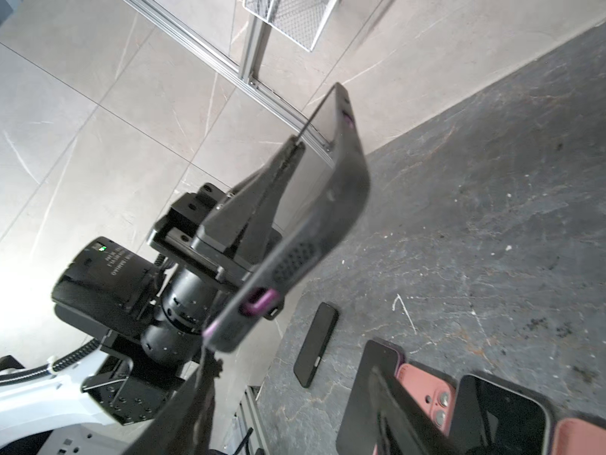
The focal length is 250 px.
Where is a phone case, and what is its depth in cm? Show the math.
Position in the image: (433, 394)
Edges: (407, 363), (452, 415)
Apparent size = √((452 - 407)² + (415 - 363)²) = 69 px
Actual size ≈ 2.1 cm
Depth = focal length × actual size / apparent size = 250 × 2.1 / 69 = 7.6 cm
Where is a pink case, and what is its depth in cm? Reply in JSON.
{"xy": [579, 438], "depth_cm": 17.9}
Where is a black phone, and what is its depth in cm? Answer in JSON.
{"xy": [357, 435], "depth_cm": 33.3}
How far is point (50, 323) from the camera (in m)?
0.594
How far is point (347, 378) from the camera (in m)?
0.404
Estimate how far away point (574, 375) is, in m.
0.197
